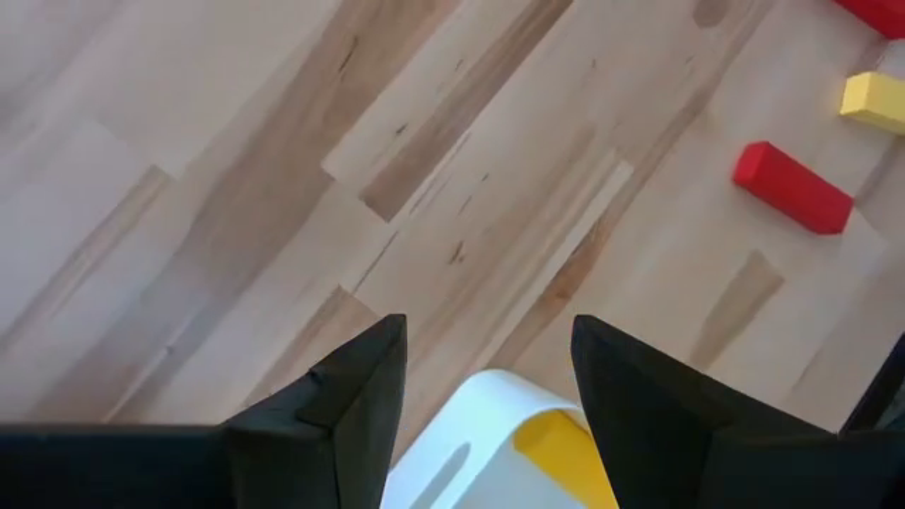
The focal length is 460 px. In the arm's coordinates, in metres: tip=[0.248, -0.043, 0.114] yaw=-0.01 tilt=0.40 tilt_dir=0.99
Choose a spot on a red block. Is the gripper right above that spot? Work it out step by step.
Red block: pixel (774, 177)
Spot straight below the gripper: (419, 292)
Error right in the image ≈ 0.209 m
Error up in the image ≈ 0.064 m
Image right, in the arm's axes = (cos(yaw), sin(yaw)) = (cos(-0.01), sin(-0.01)) = (1.000, -0.010)
Image up, in the arm's axes = (-sin(yaw), cos(yaw)) = (0.010, 1.000)
Move = error right × image right + error up × image up = 0.209 × (1.000, -0.010) + 0.064 × (0.010, 1.000) = (0.210, 0.062) m
New position = tip + move = (0.248, -0.043) + (0.210, 0.062) = (0.458, 0.019) m
Distance to move = √(0.210² + 0.062²) = 0.219 m
Lined up (within 0.02 m)? 0.219 ≥ 0.02, so no
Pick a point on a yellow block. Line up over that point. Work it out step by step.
Yellow block: pixel (874, 91)
Spot straight below the gripper: (419, 292)
Error right in the image ≈ 0.285 m
Error up in the image ≈ 0.120 m
Image right, in the arm's axes = (cos(yaw), sin(yaw)) = (cos(-0.01), sin(-0.01)) = (1.000, -0.010)
Image up, in the arm's axes = (-sin(yaw), cos(yaw)) = (0.010, 1.000)
Move = error right × image right + error up × image up = 0.285 × (1.000, -0.010) + 0.120 × (0.010, 1.000) = (0.286, 0.117) m
New position = tip + move = (0.248, -0.043) + (0.286, 0.117) = (0.534, 0.074) m
Distance to move = √(0.286² + 0.117²) = 0.309 m
Lined up before moving (within 0.02 m)? 0.309 ≥ 0.02, so no
